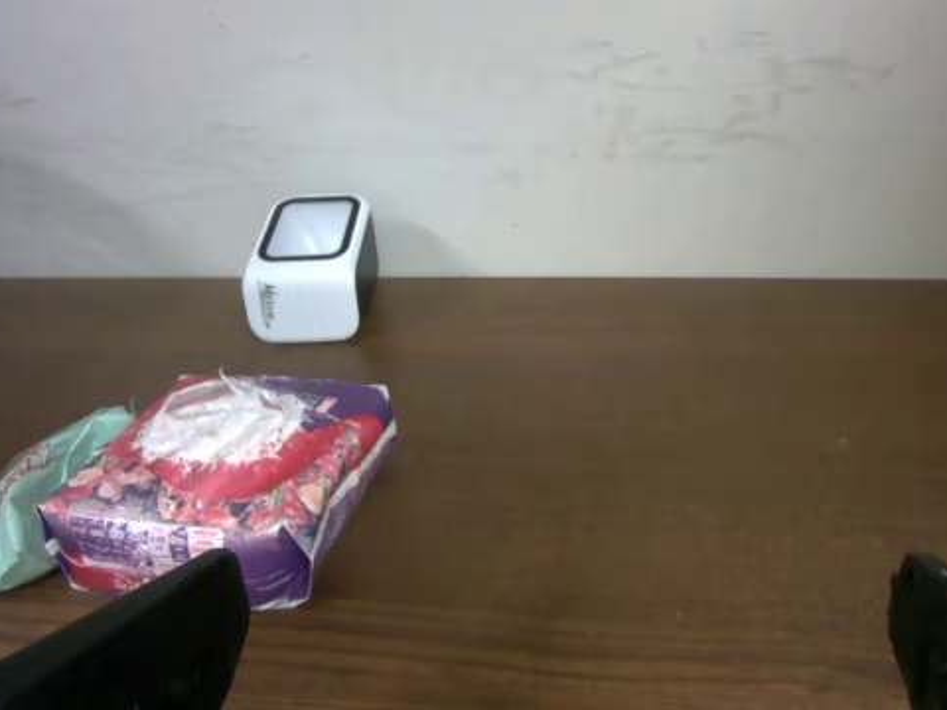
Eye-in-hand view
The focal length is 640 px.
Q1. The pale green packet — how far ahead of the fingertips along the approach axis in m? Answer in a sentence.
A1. Along the tool axis, the pale green packet sits beyond the tool tip by 0.154 m.

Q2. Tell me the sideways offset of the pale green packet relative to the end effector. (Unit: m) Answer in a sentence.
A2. Relative to the jaws, the side-to-side position of the pale green packet is 0.242 m to the left.

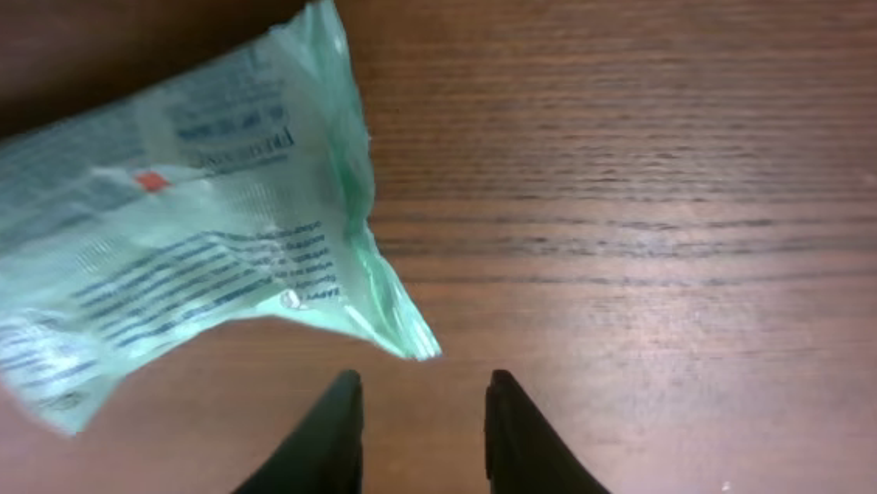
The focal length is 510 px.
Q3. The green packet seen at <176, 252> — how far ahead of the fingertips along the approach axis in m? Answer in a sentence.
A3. Along the tool axis, the green packet seen at <176, 252> sits beyond the tool tip by 0.021 m.

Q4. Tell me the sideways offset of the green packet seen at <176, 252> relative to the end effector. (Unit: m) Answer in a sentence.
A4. Relative to the jaws, the side-to-side position of the green packet seen at <176, 252> is 0.052 m to the left.

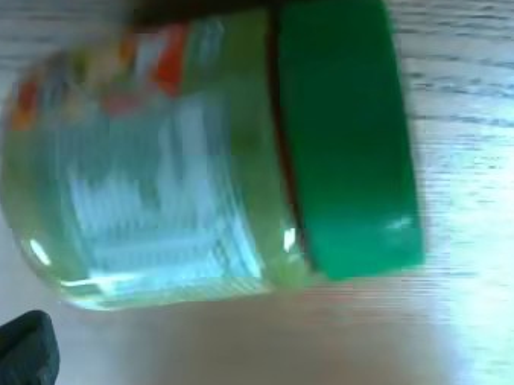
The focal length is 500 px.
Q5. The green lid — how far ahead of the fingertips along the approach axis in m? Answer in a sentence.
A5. Along the tool axis, the green lid sits beyond the tool tip by 0.013 m.

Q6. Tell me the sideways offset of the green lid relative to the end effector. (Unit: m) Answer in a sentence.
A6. Relative to the jaws, the side-to-side position of the green lid is 0.008 m to the right.

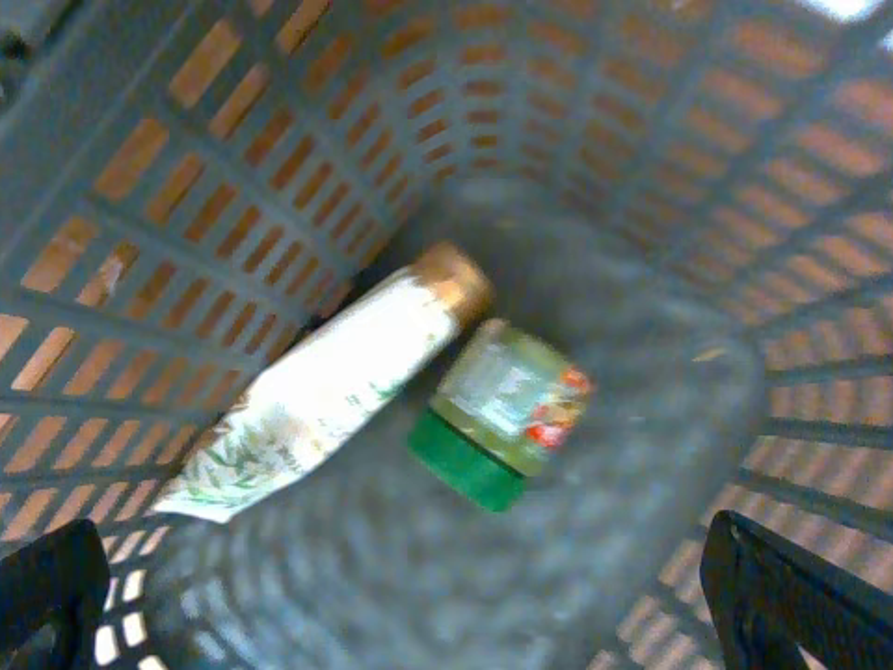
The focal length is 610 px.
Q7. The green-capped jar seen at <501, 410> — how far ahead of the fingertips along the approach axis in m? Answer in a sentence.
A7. Along the tool axis, the green-capped jar seen at <501, 410> sits beyond the tool tip by 0.175 m.

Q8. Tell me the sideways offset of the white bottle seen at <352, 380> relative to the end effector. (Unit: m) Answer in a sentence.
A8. Relative to the jaws, the side-to-side position of the white bottle seen at <352, 380> is 0.031 m to the left.

